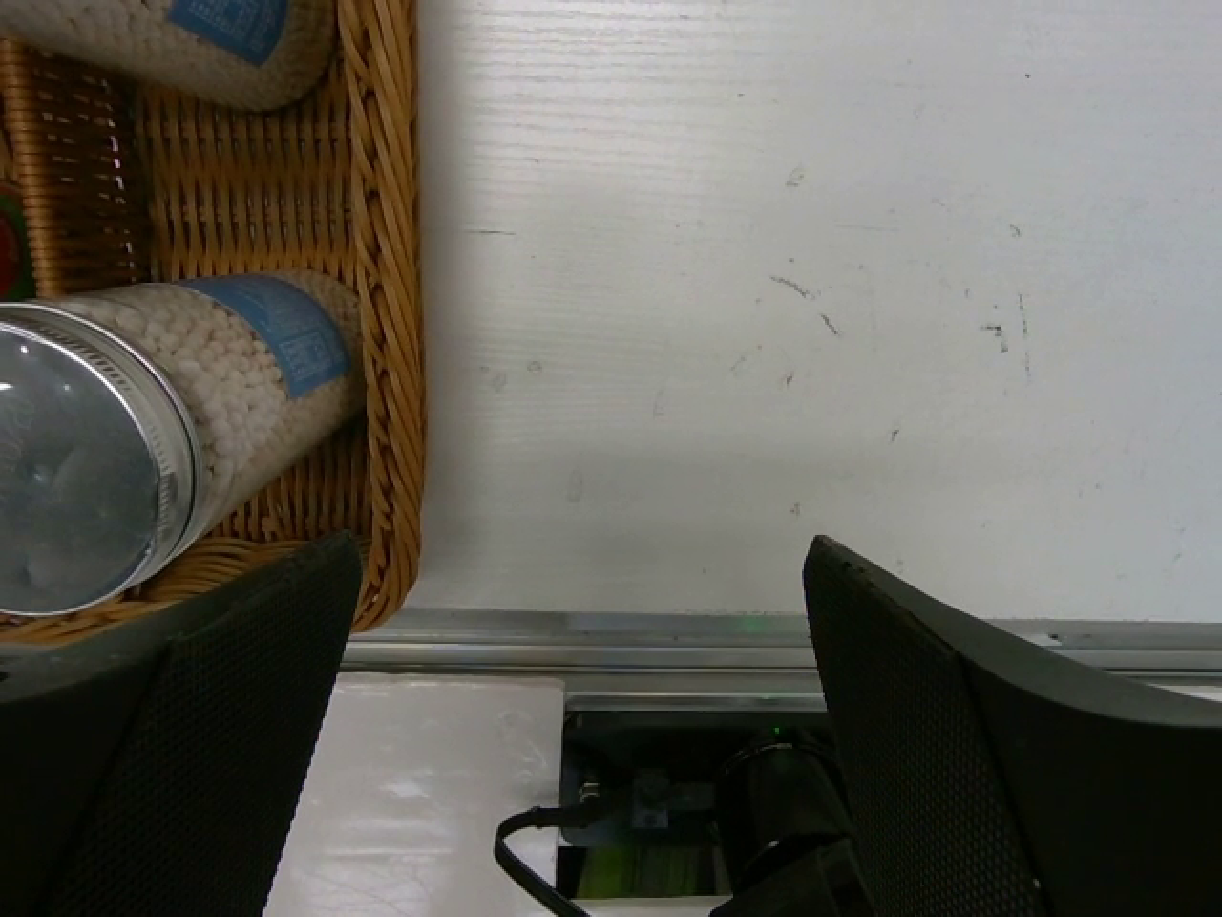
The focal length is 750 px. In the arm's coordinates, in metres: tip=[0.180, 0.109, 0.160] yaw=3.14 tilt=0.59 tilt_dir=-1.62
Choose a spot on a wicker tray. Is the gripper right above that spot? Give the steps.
Wicker tray: pixel (146, 182)
Spot straight below the gripper: (584, 399)
Offset right in the picture ~ -0.152 m
Offset up in the picture ~ 0.080 m
Picture right, in the arm's axes = (cos(yaw), sin(yaw)) = (cos(3.14), sin(3.14)) = (-1.000, 0.002)
Picture up, in the arm's axes = (-sin(yaw), cos(yaw)) = (-0.002, -1.000)
Move = offset right * picture right + offset up * picture up = -0.152 * (-1.000, 0.002) + 0.080 * (-0.002, -1.000) = (0.152, -0.080) m
Target = tip + move = (0.180, 0.109) + (0.152, -0.080) = (0.332, 0.029) m
Distance to move = sqrt(0.152**2 + (-0.080)**2) = 0.172 m
Lined up (within 0.02 m)? 0.172 >= 0.02, so no
